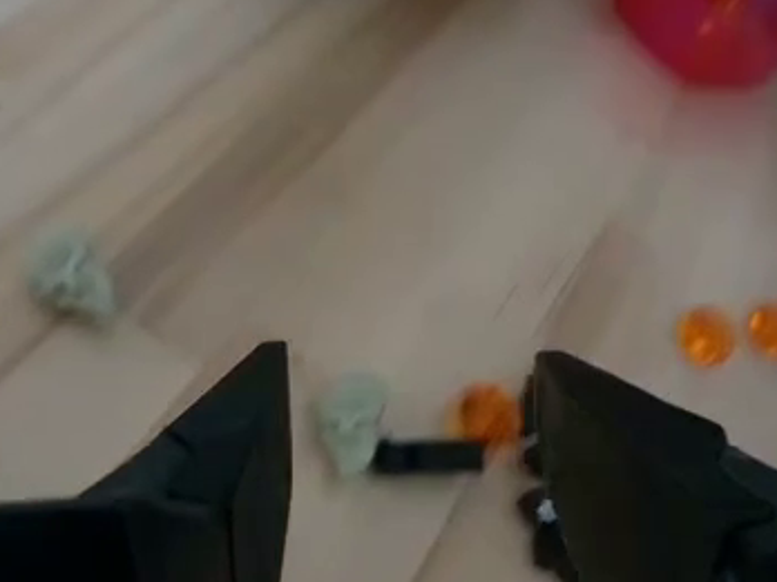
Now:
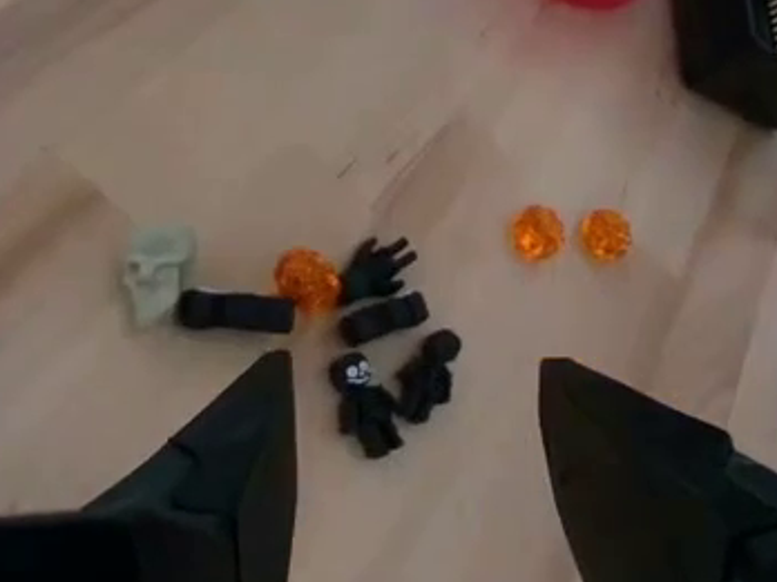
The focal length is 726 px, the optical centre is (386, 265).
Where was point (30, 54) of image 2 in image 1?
[219, 224]
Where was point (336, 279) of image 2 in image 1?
[513, 412]
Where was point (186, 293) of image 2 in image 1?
[381, 443]
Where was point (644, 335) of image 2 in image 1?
out of view
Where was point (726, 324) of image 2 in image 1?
out of view
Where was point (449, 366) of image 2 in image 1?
hidden
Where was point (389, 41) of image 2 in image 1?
[535, 157]
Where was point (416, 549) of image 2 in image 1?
out of view
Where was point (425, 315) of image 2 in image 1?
hidden
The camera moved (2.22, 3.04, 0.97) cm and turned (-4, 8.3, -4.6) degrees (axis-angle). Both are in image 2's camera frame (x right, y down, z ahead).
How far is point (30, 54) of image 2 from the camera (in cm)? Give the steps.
Same point in image 1: (219, 224)
Lens distortion: small
With the camera's turn undone = (219, 224) rotated by (4, -8.3, 4.6) degrees = (108, 151)
Disparity in y = 151 − 54 = 97 px
Pixels from centre = 151 − 265 = -114 px
Depth = (focal length × move down − pixels from centre × move ahead) / disparity = (726 × 3.04 − (-114) × 0.97) / 97 = (2207.04 − (-110.58)) / 97 = 2317.62 / 97 = 23.9 cm
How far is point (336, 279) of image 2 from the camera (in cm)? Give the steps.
Same point in image 1: (513, 412)
Lens distortion: small
With the camera's turn undone = (513, 412) rotated by (4, -8.3, 4.6) degrees = (396, 364)
Disparity in y = 364 − 279 = 85 px
Pixels from centre = 364 − 265 = 99 px
Depth = (focal length × move down − pixels from centre × move ahead) / disparity = (726 × 3.04 − 99 × 0.97) / 85 = (2207.04 − 96.03) / 85 = 2111.01 / 85 = 24.8 cm
